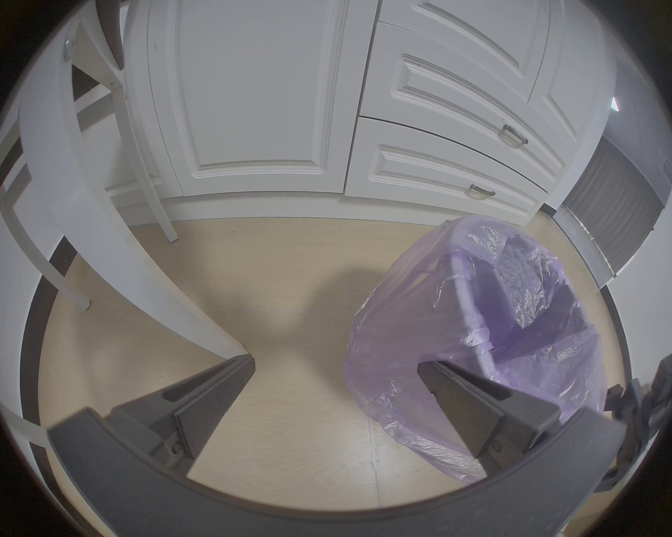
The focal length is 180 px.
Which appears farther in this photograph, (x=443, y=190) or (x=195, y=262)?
(x=443, y=190)

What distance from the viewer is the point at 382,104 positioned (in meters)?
0.255

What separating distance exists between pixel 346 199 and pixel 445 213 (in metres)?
0.314

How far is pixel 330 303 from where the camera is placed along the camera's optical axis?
0.338 metres

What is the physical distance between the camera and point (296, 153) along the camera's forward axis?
32.7 centimetres

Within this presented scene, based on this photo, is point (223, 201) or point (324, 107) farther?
point (223, 201)

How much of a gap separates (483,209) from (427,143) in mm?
331

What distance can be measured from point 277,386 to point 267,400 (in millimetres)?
26

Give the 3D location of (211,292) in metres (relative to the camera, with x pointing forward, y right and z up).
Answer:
(0.317, -0.248, -0.046)

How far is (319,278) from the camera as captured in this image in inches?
14.52

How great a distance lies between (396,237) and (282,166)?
333mm

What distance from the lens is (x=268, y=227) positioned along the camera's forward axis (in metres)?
0.438

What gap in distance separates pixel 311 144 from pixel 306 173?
0.214 feet

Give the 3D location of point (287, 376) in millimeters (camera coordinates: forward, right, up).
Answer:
(253, -76, -168)

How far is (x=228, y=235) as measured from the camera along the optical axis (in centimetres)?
40.8

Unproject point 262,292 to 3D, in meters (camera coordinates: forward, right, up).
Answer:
(0.333, -0.141, -0.045)

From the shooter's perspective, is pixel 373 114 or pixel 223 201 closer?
pixel 373 114

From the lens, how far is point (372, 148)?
0.330 metres

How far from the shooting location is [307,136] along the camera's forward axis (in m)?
0.301

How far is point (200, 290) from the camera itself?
313 millimetres

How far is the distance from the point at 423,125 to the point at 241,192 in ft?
1.410
